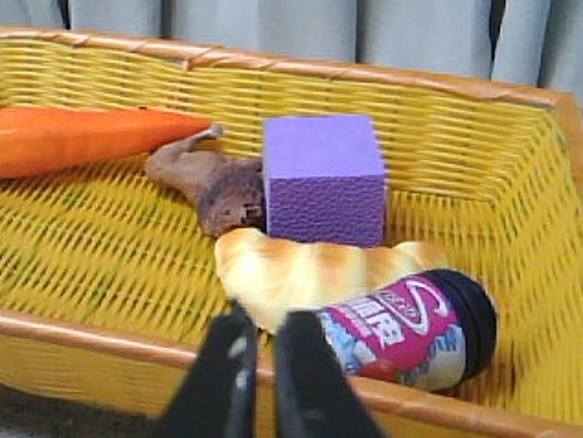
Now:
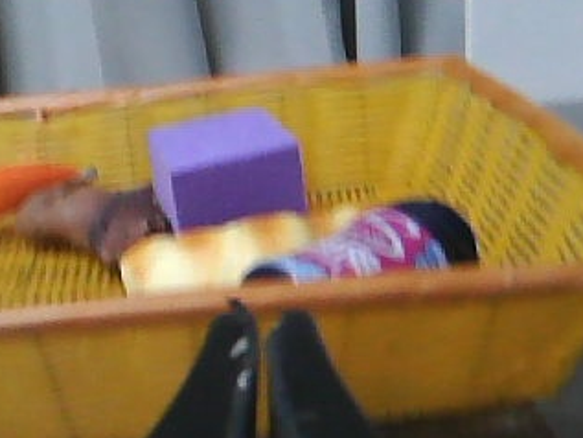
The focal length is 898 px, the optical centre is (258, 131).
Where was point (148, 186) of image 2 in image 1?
[259, 163]
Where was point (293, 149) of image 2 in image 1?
[379, 178]
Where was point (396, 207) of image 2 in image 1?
[439, 276]
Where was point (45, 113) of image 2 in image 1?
[191, 63]
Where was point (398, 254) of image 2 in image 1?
[422, 328]
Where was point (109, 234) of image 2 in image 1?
[214, 209]
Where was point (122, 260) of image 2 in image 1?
[217, 241]
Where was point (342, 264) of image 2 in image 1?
[372, 328]
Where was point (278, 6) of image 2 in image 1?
out of view
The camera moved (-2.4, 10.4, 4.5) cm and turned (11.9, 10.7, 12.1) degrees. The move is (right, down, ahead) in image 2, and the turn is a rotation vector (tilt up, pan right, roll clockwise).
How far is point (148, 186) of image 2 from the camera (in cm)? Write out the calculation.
Match in image 1: (259, 163)
Lens distortion: small
With the camera's turn undone = (259, 163) rotated by (-11.9, -10.7, -12.1) degrees = (115, 373)
Shift in y = 373 - 186 = 187 px
Pixels from centre = 373 - 131 = 242 px
Depth = (focal length × move down - pixels from centre × move ahead) / shift = (898 × 10.4 - 242 × 4.5) / 187 = (9339.2 - 1089) / 187 = 8250.2 / 187 = 44.1 cm
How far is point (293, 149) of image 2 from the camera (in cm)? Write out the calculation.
Match in image 1: (379, 178)
Lens distortion: small
With the camera's turn undone = (379, 178) rotated by (-11.9, -10.7, -12.1) degrees = (240, 358)
Shift in y = 358 - 149 = 209 px
Pixels from centre = 358 - 131 = 227 px
Depth = (focal length × move down - pixels from centre × move ahead) / shift = (898 × 10.4 - 227 × 4.5) / 209 = (9339.2 - 1021.5) / 209 = 8317.7 / 209 = 39.8 cm
